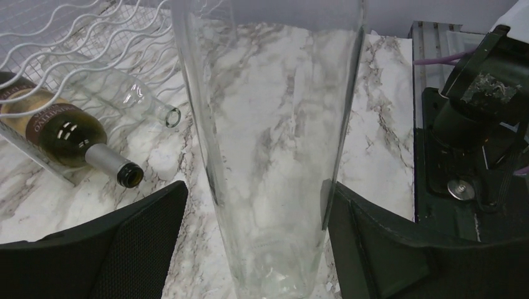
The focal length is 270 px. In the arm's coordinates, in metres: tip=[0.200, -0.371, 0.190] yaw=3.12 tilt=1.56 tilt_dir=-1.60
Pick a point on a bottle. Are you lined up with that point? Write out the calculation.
Bottle: pixel (67, 133)
Spot straight below the gripper: (267, 275)
Error right in the picture ≈ -0.238 m
Error up in the picture ≈ 0.148 m
Picture right, in the arm's axes = (cos(yaw), sin(yaw)) = (cos(3.12), sin(3.12)) = (-1.000, 0.022)
Picture up, in the arm's axes = (-sin(yaw), cos(yaw)) = (-0.022, -1.000)
Move = error right × picture right + error up × picture up = -0.238 × (-1.000, 0.022) + 0.148 × (-0.022, -1.000) = (0.235, -0.153) m
New position = tip + move = (0.200, -0.371) + (0.235, -0.153) = (0.435, -0.524) m
Distance to move = √(0.235² + (-0.153)²) = 0.280 m
Lined up (within 0.02 m)? 0.280 ≥ 0.02, so no
